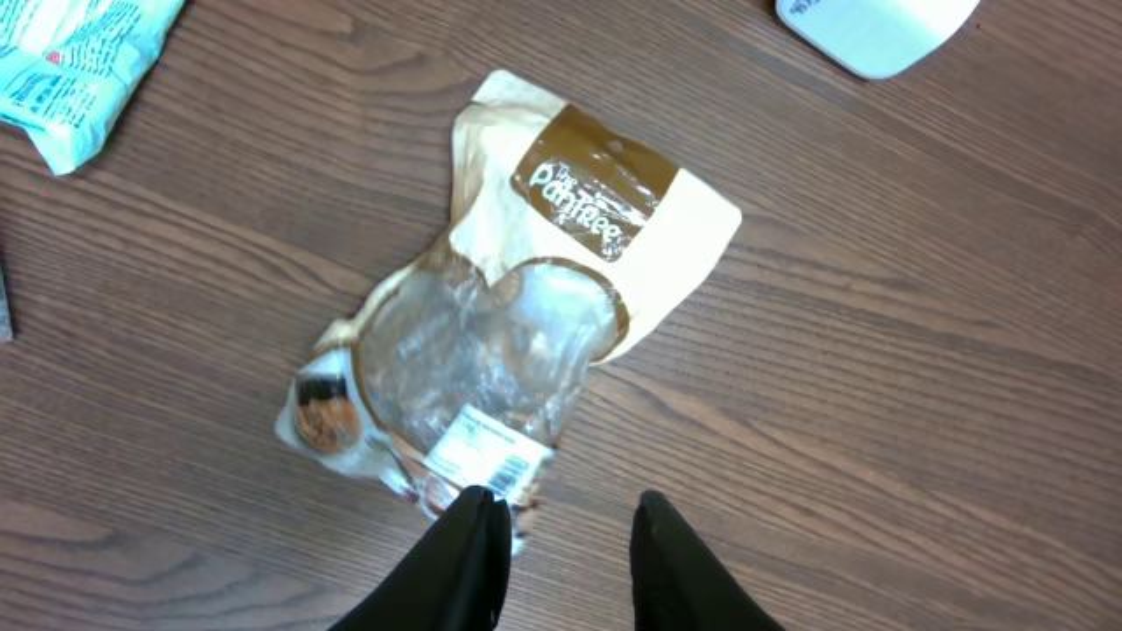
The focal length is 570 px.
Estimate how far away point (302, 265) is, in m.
0.292
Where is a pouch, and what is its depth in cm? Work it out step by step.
Location: (525, 300)
Edge pixels: (396, 492), (619, 137)
Span in pixels = √((619 - 396)² + (492 - 137)²) = 419 px
Actual span ≈ 21.7 cm
Depth = focal length × actual span / span in pixels = 570 × 21.7 / 419 = 29.5 cm
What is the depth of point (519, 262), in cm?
28.7
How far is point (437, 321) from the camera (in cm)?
28.6
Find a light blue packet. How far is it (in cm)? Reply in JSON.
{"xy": [79, 70], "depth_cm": 24.8}
